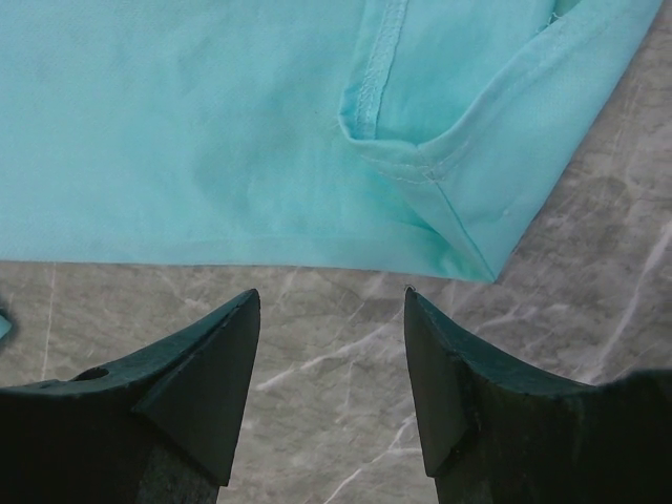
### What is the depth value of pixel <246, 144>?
7.6 inches

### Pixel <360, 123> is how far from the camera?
7.2 inches

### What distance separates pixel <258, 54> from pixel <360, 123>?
2.1 inches

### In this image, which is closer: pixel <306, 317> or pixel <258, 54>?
pixel <258, 54>

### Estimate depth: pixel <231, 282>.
8.4 inches

